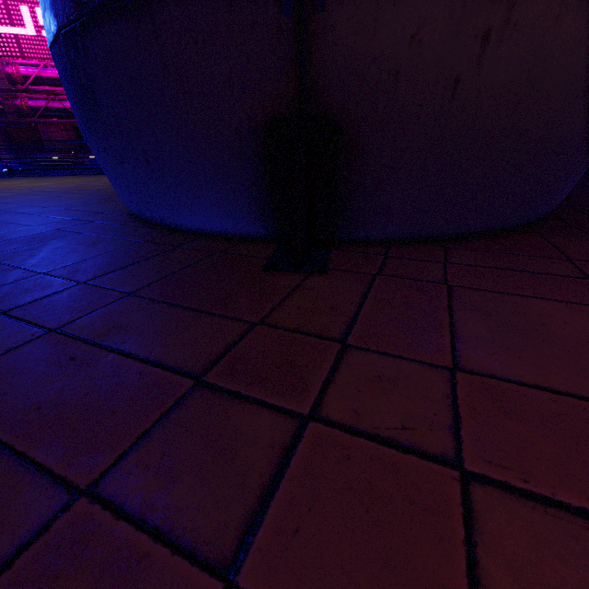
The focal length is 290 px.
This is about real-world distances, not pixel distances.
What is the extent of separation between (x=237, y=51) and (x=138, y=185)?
1.76 m

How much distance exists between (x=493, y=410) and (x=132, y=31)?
3105 millimetres

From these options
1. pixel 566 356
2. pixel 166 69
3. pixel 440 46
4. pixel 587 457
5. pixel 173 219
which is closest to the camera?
pixel 587 457

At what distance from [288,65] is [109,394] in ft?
6.94

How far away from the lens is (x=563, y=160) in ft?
8.63

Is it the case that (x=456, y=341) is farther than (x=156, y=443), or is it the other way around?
(x=456, y=341)

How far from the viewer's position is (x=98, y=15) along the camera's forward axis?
85.0 inches

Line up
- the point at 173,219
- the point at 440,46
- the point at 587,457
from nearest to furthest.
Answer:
the point at 587,457 < the point at 440,46 < the point at 173,219

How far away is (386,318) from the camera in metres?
1.51

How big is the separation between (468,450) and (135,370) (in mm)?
1183

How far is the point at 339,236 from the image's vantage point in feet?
8.87

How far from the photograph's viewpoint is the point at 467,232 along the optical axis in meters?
2.84

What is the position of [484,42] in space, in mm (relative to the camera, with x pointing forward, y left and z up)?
(1846, -1191, 1577)

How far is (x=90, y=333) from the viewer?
4.61 ft

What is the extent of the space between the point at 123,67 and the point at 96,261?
151cm

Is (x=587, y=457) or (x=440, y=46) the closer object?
(x=587, y=457)

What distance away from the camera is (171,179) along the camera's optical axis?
2.71 metres

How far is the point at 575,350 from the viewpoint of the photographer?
1.26 meters

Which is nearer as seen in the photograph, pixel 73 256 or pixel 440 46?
pixel 440 46

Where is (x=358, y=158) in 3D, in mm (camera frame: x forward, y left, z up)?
(2199, -478, 1014)

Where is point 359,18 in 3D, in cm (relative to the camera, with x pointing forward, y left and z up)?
(176, -39, 165)

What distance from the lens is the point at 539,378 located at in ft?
3.63

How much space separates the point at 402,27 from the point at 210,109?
4.42ft
